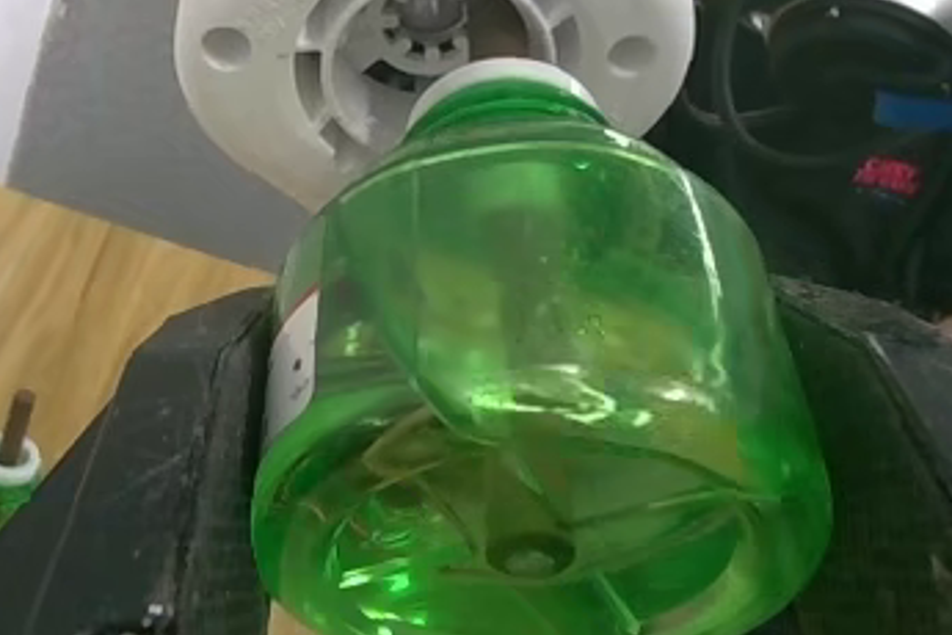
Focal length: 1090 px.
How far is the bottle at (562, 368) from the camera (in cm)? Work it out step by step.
Real size: about 3.7 cm
Edge pixels: (271, 368), (793, 368)
Size in the image = 793 - 271 = 522 px
Distance = focal length * real size / size in the image = 1090 * 3.7 / 522 = 7.7 cm
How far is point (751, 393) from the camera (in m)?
0.072
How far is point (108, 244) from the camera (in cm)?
55.5
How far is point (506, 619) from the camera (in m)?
0.083
